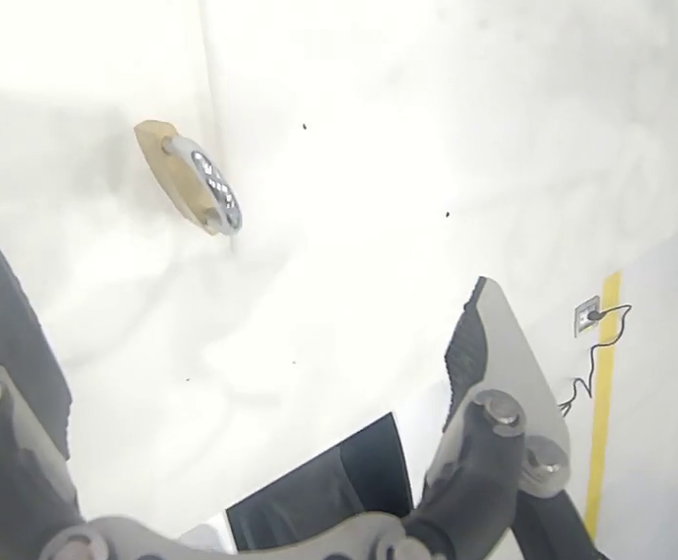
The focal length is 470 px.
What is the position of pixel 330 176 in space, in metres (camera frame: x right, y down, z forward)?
(-0.004, -0.051, 0.229)

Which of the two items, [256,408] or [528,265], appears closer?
[256,408]

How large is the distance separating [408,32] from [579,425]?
1961 mm

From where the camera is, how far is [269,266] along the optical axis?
0.738 ft

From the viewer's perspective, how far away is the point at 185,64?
0.172m

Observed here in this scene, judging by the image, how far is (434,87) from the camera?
0.248 metres

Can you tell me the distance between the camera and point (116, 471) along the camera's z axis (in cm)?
21.2

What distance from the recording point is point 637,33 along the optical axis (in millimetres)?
341

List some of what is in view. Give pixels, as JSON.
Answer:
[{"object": "lock", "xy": [194, 191]}]

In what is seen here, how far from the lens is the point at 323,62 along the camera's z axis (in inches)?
8.14

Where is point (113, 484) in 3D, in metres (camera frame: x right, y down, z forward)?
(-0.110, 0.101, 0.214)

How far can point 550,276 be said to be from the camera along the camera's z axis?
374mm

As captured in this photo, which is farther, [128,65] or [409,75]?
[409,75]

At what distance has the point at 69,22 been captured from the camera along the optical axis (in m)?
0.144

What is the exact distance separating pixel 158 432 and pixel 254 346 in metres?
0.064

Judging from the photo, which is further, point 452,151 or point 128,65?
point 452,151

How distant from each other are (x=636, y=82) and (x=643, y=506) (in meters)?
2.786

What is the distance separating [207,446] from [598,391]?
1.977 metres
